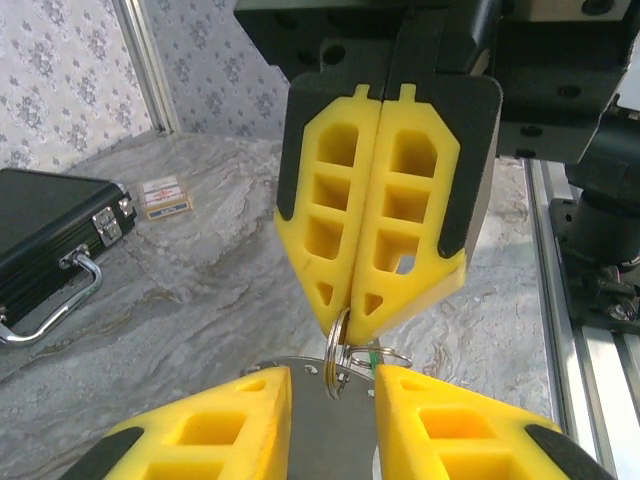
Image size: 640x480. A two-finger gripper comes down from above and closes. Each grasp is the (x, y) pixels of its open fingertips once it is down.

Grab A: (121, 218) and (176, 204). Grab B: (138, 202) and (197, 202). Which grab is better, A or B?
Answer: B

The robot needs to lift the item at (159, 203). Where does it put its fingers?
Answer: [[136, 207], [194, 192]]

